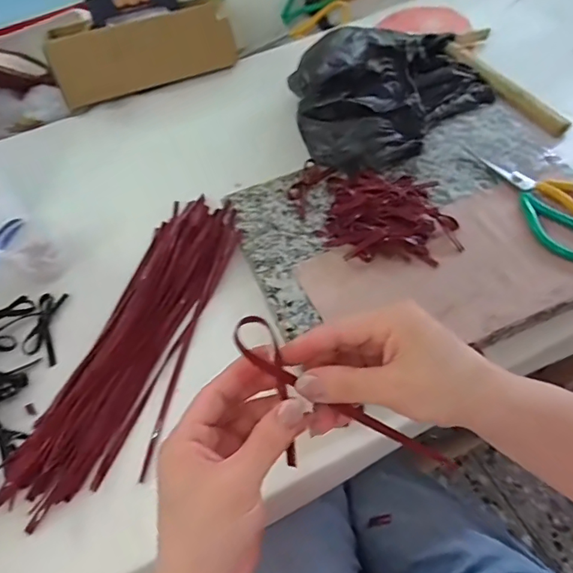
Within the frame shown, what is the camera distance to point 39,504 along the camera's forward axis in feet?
1.286

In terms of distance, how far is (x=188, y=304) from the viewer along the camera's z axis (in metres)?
0.496

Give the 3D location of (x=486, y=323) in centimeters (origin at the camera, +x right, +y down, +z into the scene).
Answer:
(18.8, 3.5, 45.3)

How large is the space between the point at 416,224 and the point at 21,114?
0.611m

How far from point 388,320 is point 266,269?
228 mm

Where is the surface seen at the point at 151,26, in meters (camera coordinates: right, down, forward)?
(-0.190, -0.365, 0.677)

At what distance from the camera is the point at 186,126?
0.677m

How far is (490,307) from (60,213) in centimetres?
52.9

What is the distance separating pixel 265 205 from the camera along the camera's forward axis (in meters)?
0.549

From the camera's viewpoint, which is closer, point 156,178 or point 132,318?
point 132,318

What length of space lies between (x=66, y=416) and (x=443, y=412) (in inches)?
12.75

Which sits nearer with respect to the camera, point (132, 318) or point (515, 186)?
point (132, 318)

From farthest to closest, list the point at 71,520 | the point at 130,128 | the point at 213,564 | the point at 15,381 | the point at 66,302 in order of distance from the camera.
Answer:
the point at 130,128 > the point at 66,302 > the point at 15,381 > the point at 71,520 > the point at 213,564

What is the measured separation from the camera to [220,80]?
70.3cm

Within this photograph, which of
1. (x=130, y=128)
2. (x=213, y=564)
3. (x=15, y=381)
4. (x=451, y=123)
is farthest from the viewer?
(x=130, y=128)

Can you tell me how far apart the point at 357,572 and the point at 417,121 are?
1.596 ft

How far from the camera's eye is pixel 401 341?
28.3 cm

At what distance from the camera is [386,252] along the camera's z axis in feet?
1.609

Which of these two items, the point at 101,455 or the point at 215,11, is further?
the point at 215,11

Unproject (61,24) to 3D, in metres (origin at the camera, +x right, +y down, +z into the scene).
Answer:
(-0.354, -0.412, 0.759)

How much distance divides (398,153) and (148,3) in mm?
495

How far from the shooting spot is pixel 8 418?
443 mm

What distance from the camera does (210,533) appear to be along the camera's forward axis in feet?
0.818
